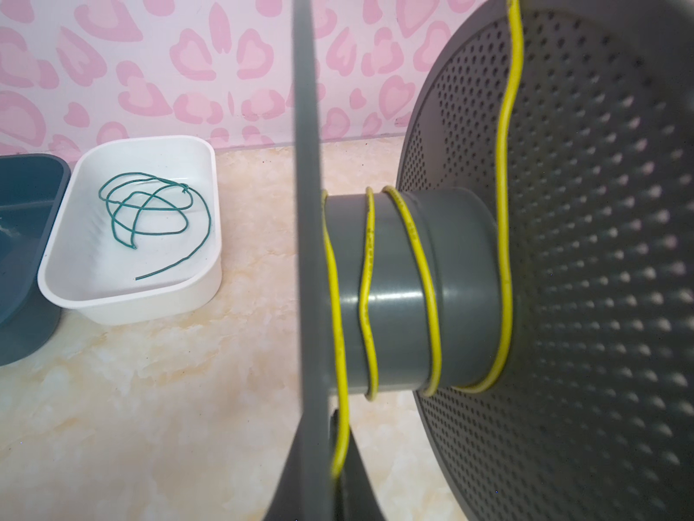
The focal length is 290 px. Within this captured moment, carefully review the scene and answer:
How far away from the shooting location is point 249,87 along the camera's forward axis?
466 mm

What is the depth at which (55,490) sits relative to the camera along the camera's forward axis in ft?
0.697

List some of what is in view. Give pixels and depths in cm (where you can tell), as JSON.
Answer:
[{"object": "dark green cable", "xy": [155, 212]}, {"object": "yellow cable", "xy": [366, 288]}, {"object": "white tray", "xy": [128, 300], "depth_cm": 24.6}]

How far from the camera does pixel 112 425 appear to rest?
243mm

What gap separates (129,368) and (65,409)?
0.055m

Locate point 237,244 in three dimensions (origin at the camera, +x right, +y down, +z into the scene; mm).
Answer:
(-149, -20, 379)

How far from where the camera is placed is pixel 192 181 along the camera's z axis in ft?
1.361

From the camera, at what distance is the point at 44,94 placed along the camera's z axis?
375 millimetres

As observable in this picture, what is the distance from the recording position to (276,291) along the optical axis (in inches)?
13.68

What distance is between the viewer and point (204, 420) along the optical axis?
10.16 inches

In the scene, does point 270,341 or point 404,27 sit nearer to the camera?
point 270,341

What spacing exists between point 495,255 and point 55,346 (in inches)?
15.50

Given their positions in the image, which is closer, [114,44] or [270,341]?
[270,341]

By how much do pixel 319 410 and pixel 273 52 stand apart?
1.701ft

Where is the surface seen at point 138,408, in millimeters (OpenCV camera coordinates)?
(-195, 128, 254)

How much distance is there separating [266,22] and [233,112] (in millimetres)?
135

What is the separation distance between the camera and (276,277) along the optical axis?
14.15 inches

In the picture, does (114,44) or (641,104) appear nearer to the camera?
(641,104)
